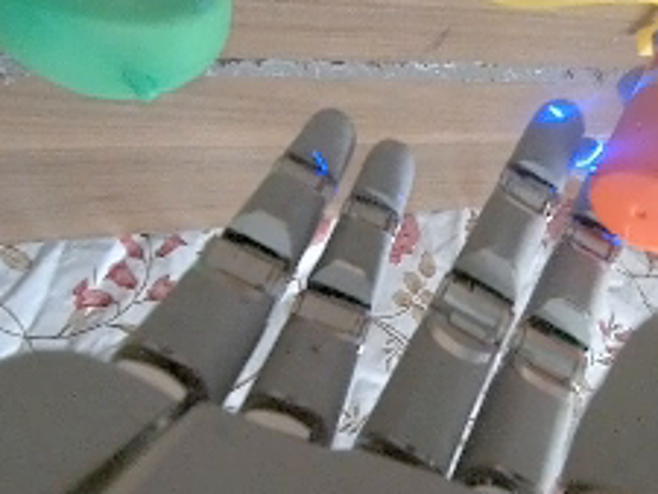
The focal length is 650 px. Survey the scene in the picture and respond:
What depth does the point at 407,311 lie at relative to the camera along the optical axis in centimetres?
62.9

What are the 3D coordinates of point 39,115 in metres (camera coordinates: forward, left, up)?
(0.388, 0.145, 0.062)

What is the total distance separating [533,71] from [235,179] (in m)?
0.226

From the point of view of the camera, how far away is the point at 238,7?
1.049ft

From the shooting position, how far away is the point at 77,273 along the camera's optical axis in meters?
0.580

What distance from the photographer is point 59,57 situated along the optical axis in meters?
0.210

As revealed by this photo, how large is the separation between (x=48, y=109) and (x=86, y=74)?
18.3 centimetres

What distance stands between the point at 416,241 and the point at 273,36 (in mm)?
342

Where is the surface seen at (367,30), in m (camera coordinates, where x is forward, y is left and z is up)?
(0.349, -0.023, 0.102)

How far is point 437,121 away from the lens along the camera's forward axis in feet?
1.527

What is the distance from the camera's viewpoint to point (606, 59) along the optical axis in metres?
0.409

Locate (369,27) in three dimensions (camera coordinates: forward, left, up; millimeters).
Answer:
(347, -25, 103)

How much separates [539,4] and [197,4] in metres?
0.161

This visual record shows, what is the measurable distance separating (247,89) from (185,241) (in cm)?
24.2

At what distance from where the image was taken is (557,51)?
395 mm

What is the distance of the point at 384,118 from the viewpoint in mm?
448

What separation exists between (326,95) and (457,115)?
10.6 centimetres

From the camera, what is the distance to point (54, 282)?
574 millimetres
